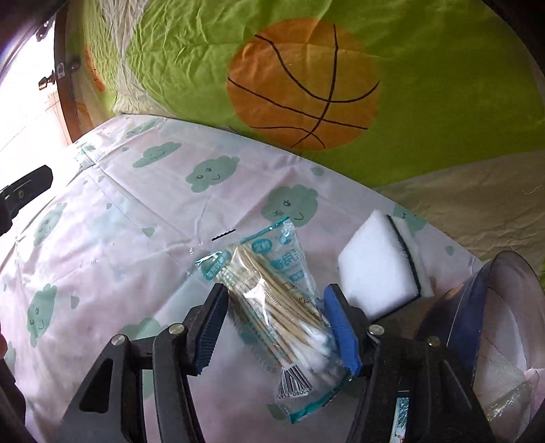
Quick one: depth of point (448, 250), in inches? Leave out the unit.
6.7

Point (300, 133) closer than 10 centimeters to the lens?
no

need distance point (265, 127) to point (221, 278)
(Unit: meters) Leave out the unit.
0.174

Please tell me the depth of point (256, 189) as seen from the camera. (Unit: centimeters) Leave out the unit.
19.4

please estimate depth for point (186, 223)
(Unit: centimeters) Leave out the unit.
16.0

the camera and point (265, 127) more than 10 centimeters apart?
yes

